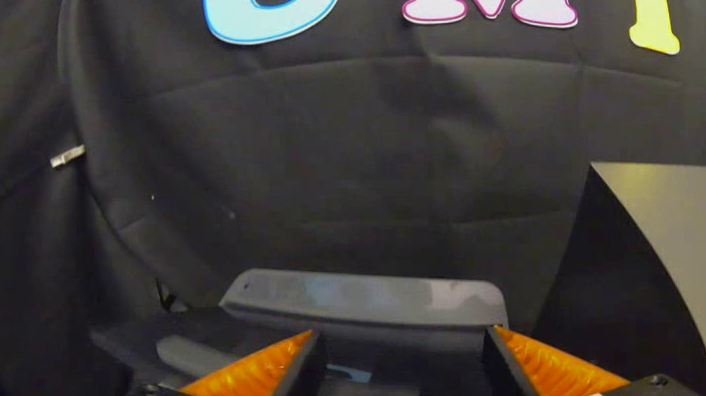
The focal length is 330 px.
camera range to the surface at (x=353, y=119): 59.4 centimeters.
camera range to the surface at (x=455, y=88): 53.9 centimeters.
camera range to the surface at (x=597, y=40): 43.2 centimeters.
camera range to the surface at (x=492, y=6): 44.7 centimeters.
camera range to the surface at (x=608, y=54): 44.0 centimeters.
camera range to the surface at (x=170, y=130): 63.9 centimeters.
